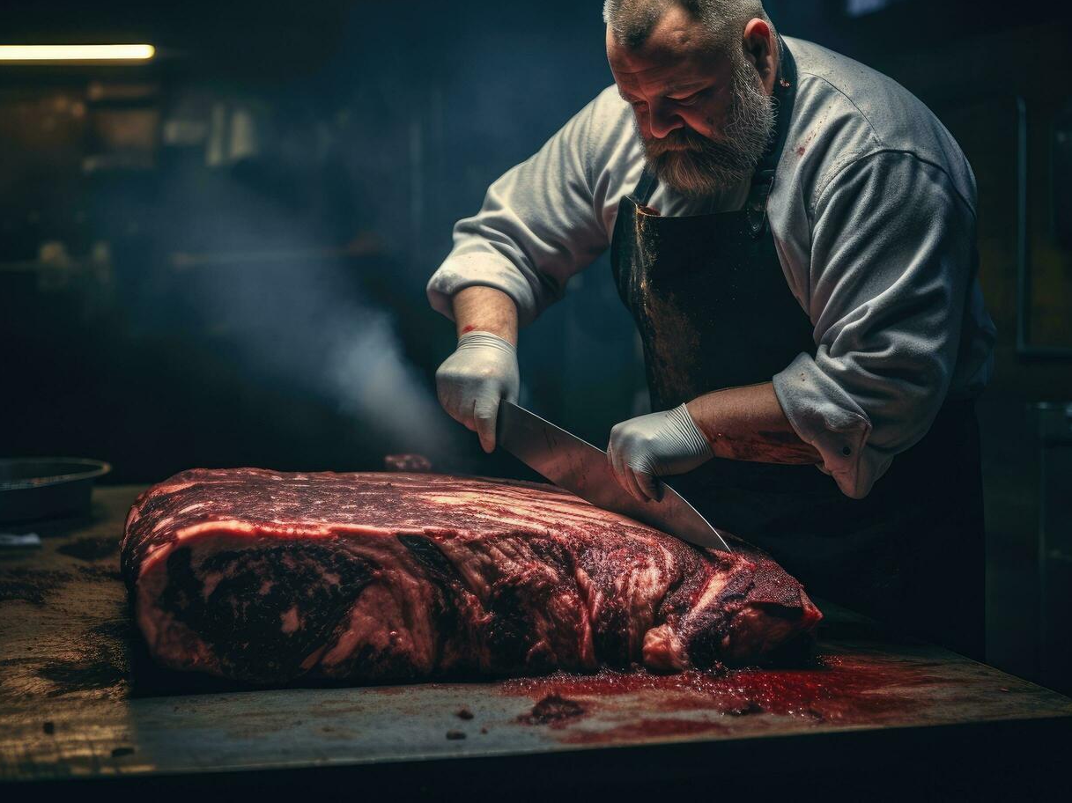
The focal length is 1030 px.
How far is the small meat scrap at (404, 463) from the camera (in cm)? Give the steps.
Endpoints: (383, 462), (431, 463)
Real size ≈ 14.2 cm
Size in the image = √((431 - 383)² + (463 - 462)²) = 48 px
Depth = focal length · real size / size in the image = 1030 · 14.2 / 48 = 304.7 cm
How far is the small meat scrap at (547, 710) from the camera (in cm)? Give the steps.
Endpoints: (517, 716), (582, 716)
Real size ≈ 11.5 cm
Size in the image = 582 - 517 = 65 px
Depth = focal length · real size / size in the image = 1030 · 11.5 / 65 = 182.2 cm
